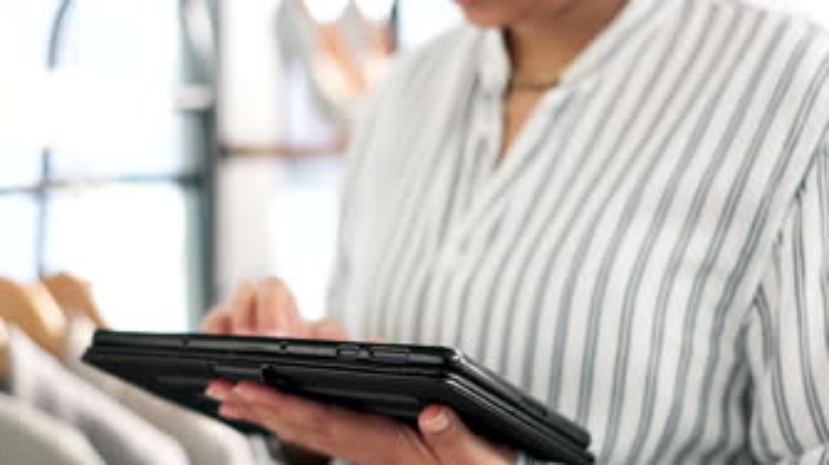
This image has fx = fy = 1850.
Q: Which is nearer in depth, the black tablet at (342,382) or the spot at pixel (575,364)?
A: The black tablet at (342,382)
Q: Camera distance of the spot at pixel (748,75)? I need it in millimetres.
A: Around 1085 millimetres
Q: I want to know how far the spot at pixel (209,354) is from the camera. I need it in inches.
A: Around 37.8 inches
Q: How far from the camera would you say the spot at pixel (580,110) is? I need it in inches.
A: Around 45.2 inches
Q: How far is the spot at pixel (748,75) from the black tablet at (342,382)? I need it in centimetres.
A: Around 34.0 centimetres
